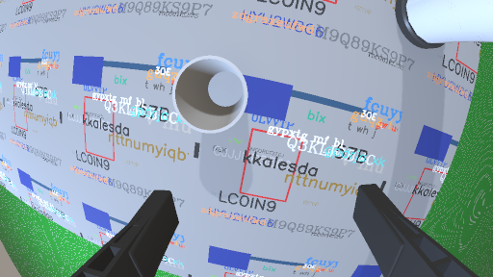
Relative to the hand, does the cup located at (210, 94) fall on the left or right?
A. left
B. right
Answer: A.
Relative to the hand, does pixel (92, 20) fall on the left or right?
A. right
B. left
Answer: B.
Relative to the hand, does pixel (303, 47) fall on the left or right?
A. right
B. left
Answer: A.
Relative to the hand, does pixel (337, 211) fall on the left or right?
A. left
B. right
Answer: B.
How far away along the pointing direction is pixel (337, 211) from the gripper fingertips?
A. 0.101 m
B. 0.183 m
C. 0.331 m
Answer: B.
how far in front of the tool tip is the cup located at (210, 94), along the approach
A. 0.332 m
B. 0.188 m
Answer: B.
